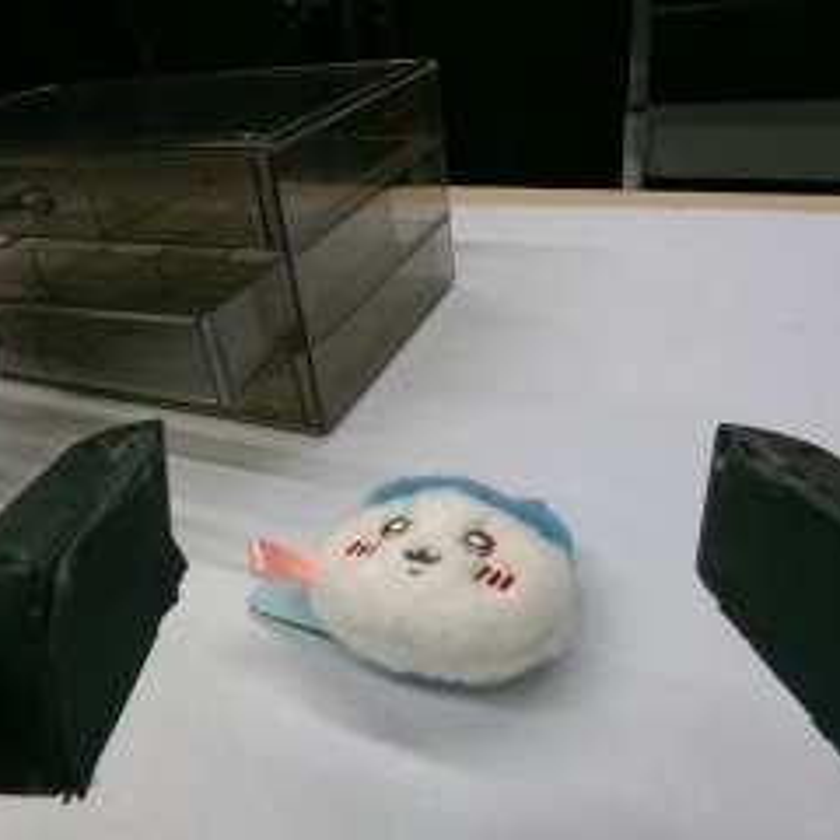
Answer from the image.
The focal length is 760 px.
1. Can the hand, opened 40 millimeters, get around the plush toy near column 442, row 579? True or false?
False.
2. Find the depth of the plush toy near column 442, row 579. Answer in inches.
Around 6.6 inches.
